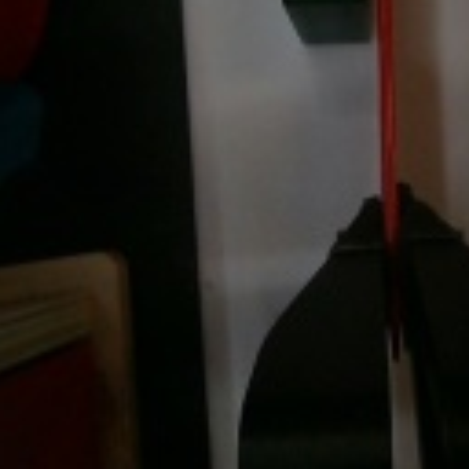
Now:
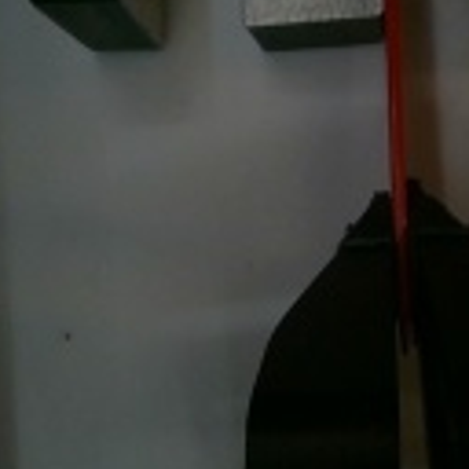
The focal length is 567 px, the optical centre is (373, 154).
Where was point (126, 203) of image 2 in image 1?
[345, 198]
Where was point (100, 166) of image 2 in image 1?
[322, 165]
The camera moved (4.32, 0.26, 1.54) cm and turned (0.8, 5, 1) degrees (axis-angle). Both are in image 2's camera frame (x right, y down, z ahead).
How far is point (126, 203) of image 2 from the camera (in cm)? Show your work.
Same point in image 1: (345, 198)
Lens distortion: small, but non-square pixels can throw off triangulation
Estimated depth ≈ 15.0 cm
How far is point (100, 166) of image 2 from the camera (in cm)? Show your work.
Same point in image 1: (322, 165)
Lens distortion: small
Corrected for the turn = (322, 165) rotated by (-0.8, -5, -1) degrees = (272, 174)
Parallax in x = 272 - 100 = 172 px
Pixels from centre = 272 - 373 = -101 px
Depth = (focal length · move right - pixels from centre · move ahead) / parallax = (567 · 4.32 - (-101) · 1.54) / 172 = (2449.44 - (-155.54)) / 172 = 2604.98 / 172 = 15.1 cm
